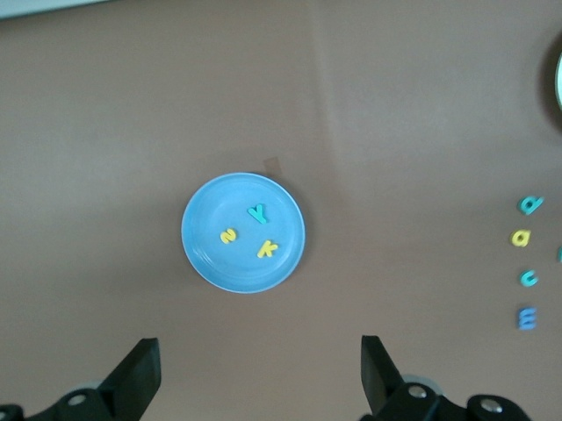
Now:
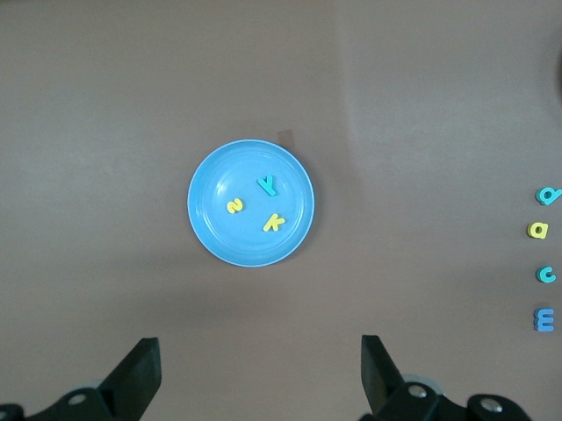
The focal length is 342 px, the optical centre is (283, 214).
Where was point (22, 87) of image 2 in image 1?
[1, 131]
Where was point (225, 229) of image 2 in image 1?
[220, 258]
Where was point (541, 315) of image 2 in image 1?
[523, 315]
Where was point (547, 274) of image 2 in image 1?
[528, 278]
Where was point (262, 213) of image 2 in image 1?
[255, 241]
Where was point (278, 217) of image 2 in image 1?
[271, 243]
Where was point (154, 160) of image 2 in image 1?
[144, 195]
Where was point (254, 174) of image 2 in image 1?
[244, 204]
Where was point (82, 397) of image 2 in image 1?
on the gripper
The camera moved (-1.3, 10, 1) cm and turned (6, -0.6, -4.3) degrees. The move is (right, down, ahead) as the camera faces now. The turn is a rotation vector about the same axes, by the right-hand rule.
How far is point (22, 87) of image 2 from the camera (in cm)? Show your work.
Match in image 1: (1, 131)
Lens distortion: small
Corrected for the turn = (1, 131) rotated by (-6, 0.6, 4.3) degrees = (19, 149)
Parallax in y = 149 - 87 = 62 px
Pixels from centre = 149 - 214 = -65 px
Depth = (focal length · move down - pixels from centre · move ahead) / parallax = (342 · 10 - (-65) · 1) / 62 = (3420 - (-65)) / 62 = 3485 / 62 = 56.2 cm
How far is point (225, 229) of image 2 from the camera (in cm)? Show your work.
Match in image 1: (220, 258)
Lens distortion: small
Corrected for the turn = (220, 258) rotated by (-6, 0.6, 4.3) degrees = (218, 290)
Parallax in y = 290 - 229 = 61 px
Pixels from centre = 290 - 214 = 76 px
Depth = (focal length · move down - pixels from centre · move ahead) / parallax = (342 · 10 - 76 · 1) / 61 = (3420 - 76) / 61 = 3344 / 61 = 54.8 cm
